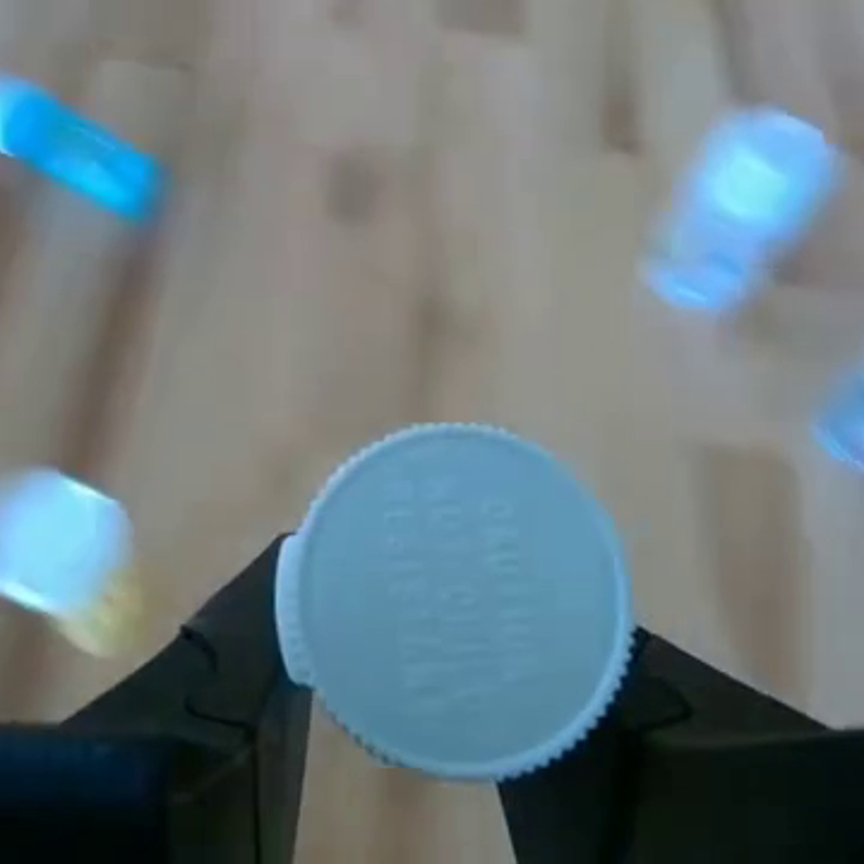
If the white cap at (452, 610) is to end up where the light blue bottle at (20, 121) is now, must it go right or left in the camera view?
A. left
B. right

A. left

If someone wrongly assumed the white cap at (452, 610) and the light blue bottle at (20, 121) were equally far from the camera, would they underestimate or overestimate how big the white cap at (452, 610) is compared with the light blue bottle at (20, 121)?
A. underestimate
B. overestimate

B. overestimate

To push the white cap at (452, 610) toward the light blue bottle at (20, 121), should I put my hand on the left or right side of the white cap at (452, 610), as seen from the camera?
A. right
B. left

A. right

